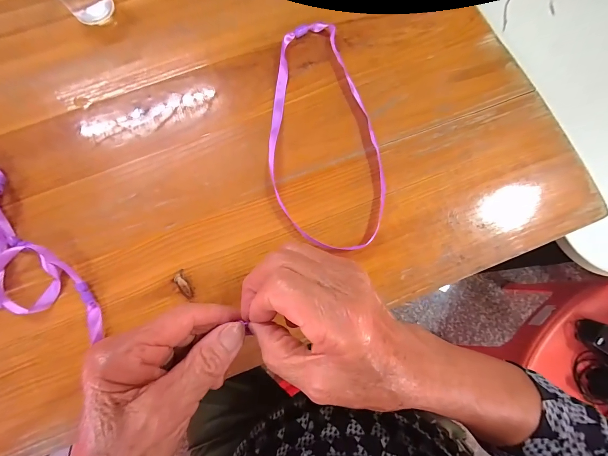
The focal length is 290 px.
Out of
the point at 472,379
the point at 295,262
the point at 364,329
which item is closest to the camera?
the point at 364,329

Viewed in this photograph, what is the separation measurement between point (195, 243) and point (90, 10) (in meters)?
0.299

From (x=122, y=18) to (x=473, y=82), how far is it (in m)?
0.404

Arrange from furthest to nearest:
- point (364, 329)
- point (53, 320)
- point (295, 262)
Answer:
1. point (53, 320)
2. point (295, 262)
3. point (364, 329)

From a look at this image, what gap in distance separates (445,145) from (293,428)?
343mm

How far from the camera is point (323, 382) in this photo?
151mm

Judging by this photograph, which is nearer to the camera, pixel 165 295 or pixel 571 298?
pixel 165 295

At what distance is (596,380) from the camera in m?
0.624

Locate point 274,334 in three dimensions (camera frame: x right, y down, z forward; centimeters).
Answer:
(-1.7, 6.2, 16.9)

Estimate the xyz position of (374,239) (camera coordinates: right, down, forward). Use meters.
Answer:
(0.065, 0.011, 0.268)

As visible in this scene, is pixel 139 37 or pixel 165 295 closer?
pixel 165 295

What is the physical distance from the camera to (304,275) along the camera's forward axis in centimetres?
15.5

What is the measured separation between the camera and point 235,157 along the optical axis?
0.953ft

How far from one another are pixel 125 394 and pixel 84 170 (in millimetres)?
243

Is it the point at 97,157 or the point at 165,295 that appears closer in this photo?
the point at 165,295

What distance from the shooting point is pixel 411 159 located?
0.935ft

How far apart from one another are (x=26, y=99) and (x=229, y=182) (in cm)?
24.2

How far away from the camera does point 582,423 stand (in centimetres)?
20.7

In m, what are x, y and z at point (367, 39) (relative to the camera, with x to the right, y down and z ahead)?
(0.070, -0.207, 0.319)

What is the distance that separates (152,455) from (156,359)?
0.042 m

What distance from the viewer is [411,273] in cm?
26.4

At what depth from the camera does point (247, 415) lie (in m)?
0.440

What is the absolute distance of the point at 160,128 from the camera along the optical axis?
0.974 ft
